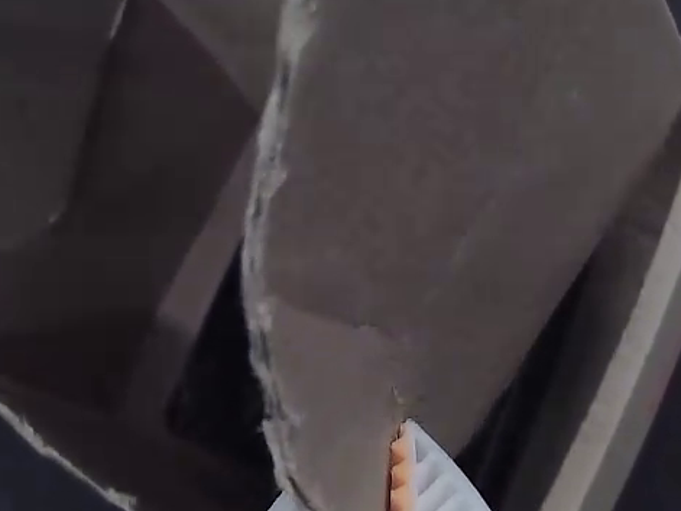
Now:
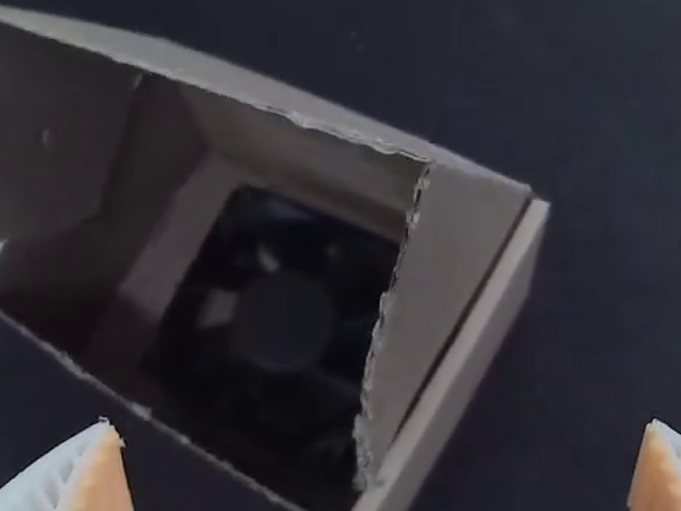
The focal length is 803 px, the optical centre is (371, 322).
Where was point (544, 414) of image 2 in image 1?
out of view
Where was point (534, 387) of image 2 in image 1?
out of view
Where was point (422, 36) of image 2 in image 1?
out of view
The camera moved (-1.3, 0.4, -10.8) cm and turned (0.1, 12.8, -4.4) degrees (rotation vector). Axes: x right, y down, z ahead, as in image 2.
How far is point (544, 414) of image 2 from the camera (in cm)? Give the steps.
Match in image 1: out of view, so can't triangulate
Depth by eye ≈ 32.4 cm
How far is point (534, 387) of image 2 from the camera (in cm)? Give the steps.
Match in image 1: out of view, so can't triangulate
Depth by eye ≈ 32.8 cm
